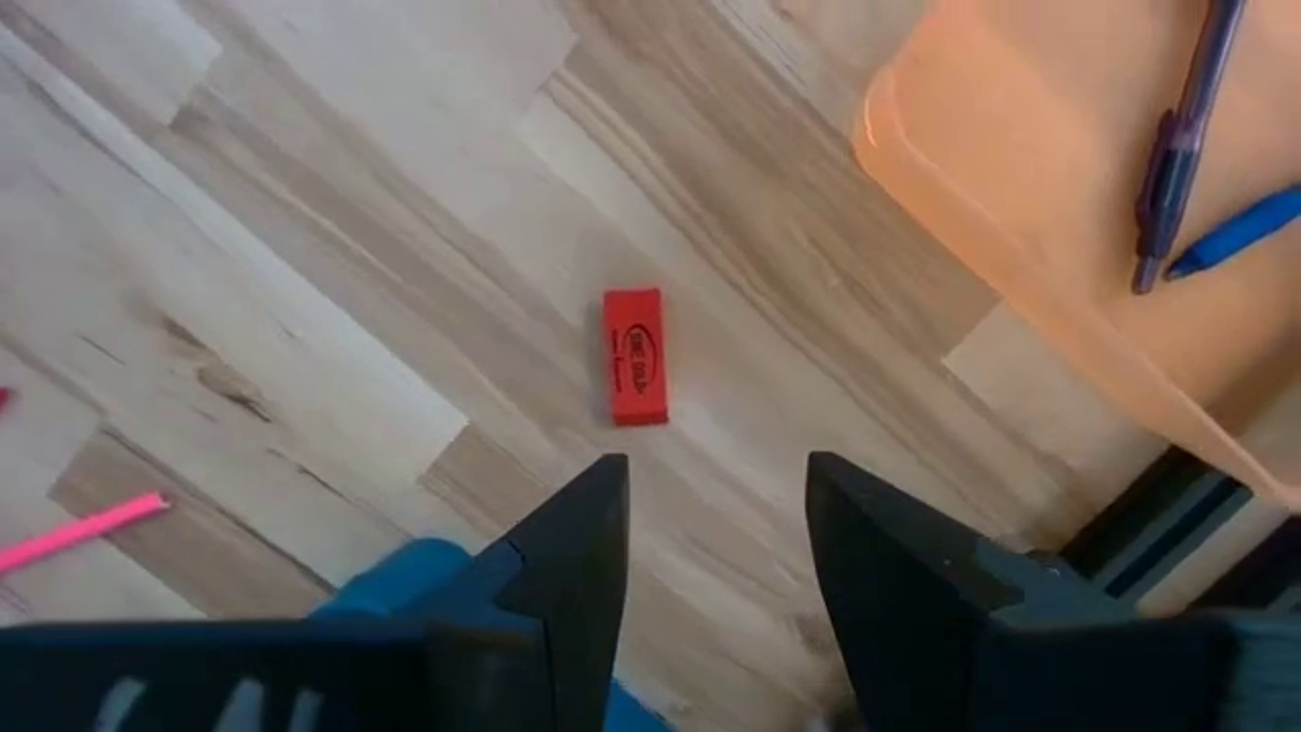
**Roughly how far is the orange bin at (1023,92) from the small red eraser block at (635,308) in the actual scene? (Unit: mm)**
That's roughly 152 millimeters.

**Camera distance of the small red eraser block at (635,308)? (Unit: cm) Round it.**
23 centimeters or so.

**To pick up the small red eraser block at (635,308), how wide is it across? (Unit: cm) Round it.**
Looks like 2 centimeters.

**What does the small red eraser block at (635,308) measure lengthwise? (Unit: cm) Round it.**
around 5 centimeters

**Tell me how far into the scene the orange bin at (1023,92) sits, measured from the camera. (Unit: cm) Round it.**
I'd say 22 centimeters.

